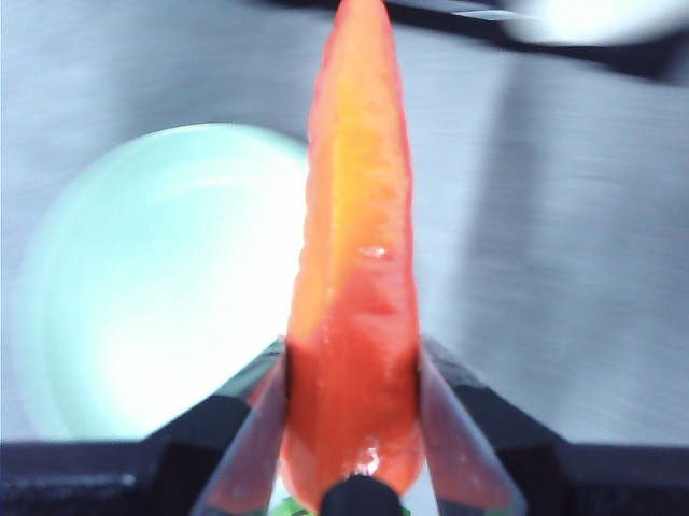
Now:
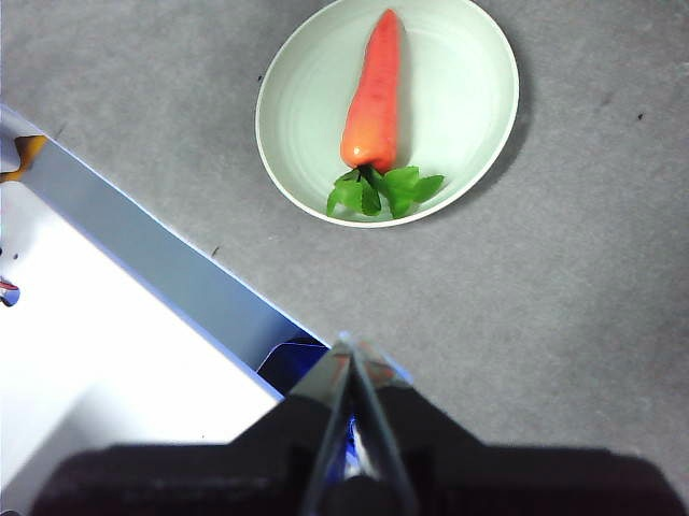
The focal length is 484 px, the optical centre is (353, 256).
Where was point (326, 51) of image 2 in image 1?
[125, 218]
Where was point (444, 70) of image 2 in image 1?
[282, 229]
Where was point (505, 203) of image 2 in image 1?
hidden
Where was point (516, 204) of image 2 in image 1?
hidden
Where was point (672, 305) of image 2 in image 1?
out of view
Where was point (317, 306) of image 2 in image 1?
out of view
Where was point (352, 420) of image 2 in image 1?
on the gripper
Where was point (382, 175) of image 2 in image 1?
hidden
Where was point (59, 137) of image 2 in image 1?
out of view
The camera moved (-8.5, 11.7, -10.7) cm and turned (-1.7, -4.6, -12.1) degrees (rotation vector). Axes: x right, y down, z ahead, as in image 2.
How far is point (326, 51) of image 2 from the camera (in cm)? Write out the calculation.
Same point in image 1: (125, 218)
Lens distortion: small
Without the rotation = (125, 218) rotated by (1.7, 4.6, 12.1) degrees = (184, 163)
Shift in x = 184 − 326 = -142 px
Pixels from centre = 184 − 353 = -169 px
Depth = (focal length × move right − pixels from centre × move ahead) / shift = (484 × (-8.5) − (-169) × (-10.7)) / (-142) = (-4114 − 1808.3) / (-142) = -5922.3 / (-142) = 41.7 cm
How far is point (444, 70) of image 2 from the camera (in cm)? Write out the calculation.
Same point in image 1: (282, 229)
Lens distortion: small
Without the rotation = (282, 229) rotated by (1.7, 4.6, 12.1) degrees = (330, 205)
Shift in y = 205 − 70 = 135 px
Pixels from centre = 205 − 256 = -51 px
Depth = (focal length × move down − pixels from centre × move ahead) / shift = (484 × 11.7 − (-51) × (-10.7)) / 135 = (5662.8 − 545.7) / 135 = 5117.1 / 135 = 37.9 cm
